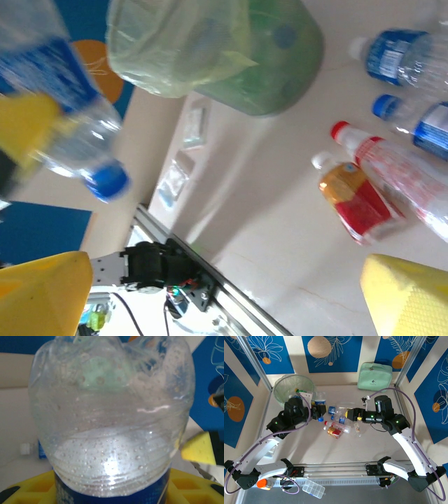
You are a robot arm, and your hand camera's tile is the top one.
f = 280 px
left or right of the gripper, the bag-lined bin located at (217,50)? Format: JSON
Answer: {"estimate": "left"}
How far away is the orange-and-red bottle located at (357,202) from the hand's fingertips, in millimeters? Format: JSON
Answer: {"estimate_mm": 275}
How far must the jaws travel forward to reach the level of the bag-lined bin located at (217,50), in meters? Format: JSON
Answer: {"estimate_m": 0.30}
